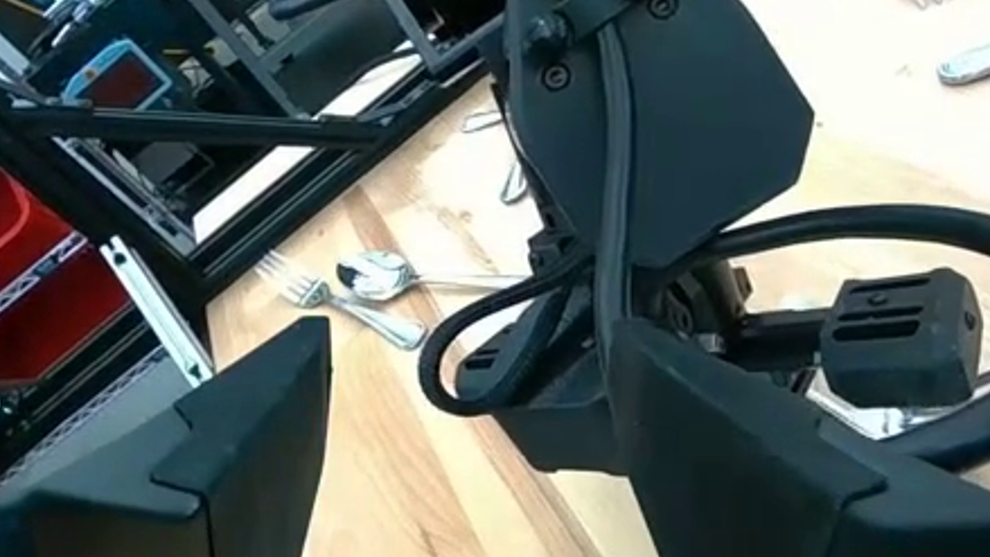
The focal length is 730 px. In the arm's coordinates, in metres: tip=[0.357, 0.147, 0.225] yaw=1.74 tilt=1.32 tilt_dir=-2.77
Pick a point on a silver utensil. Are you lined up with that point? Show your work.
Silver utensil: pixel (984, 62)
Going straight down, the gripper lands: below the picture
Offset right in the picture ≈ 0.166 m
Offset up in the picture ≈ 0.257 m
Picture right, in the arm's axes = (cos(yaw), sin(yaw)) = (cos(1.74), sin(1.74)) = (-0.168, 0.986)
Picture up, in the arm's axes = (-sin(yaw), cos(yaw)) = (-0.986, -0.168)
Move = offset right × picture right + offset up × picture up = 0.166 × (-0.168, 0.986) + 0.257 × (-0.986, -0.168) = (-0.281, 0.121) m
Target = tip + move = (0.357, 0.147) + (-0.281, 0.121) = (0.076, 0.268) m
Distance to move = √((-0.281)² + 0.121²) = 0.306 m
Lined up (within 0.02 m)? 0.306 ≥ 0.02, so no
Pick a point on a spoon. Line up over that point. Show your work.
Spoon: pixel (379, 276)
Going straight down, the gripper lands: below the picture
Offset right in the picture ≈ -0.195 m
Offset up in the picture ≈ 0.302 m
Picture right, in the arm's axes = (cos(yaw), sin(yaw)) = (cos(1.74), sin(1.74)) = (-0.168, 0.986)
Picture up, in the arm's axes = (-sin(yaw), cos(yaw)) = (-0.986, -0.168)
Move = offset right × picture right + offset up × picture up = -0.195 × (-0.168, 0.986) + 0.302 × (-0.986, -0.168) = (-0.265, -0.243) m
Target = tip + move = (0.357, 0.147) + (-0.265, -0.243) = (0.092, -0.096) m
Distance to move = √((-0.265)² + (-0.243)²) = 0.360 m
Lined up to begin with (within 0.02 m)? 0.360 ≥ 0.02, so no
